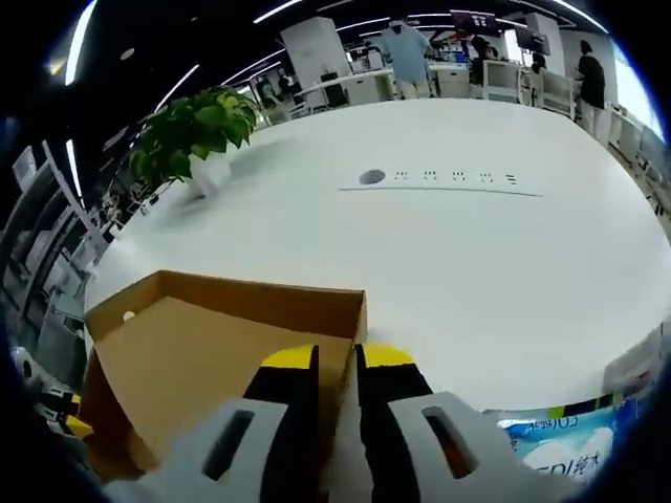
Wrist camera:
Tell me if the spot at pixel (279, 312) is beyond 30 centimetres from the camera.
No.
